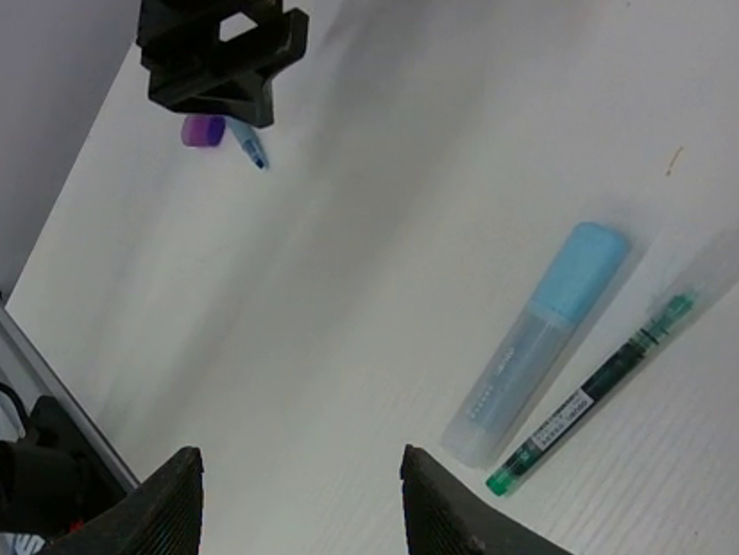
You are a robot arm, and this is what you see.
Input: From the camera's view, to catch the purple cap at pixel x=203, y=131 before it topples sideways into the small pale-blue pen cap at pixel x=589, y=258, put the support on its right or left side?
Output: right
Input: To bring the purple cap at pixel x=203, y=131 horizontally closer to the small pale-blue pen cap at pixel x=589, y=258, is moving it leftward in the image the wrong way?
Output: yes
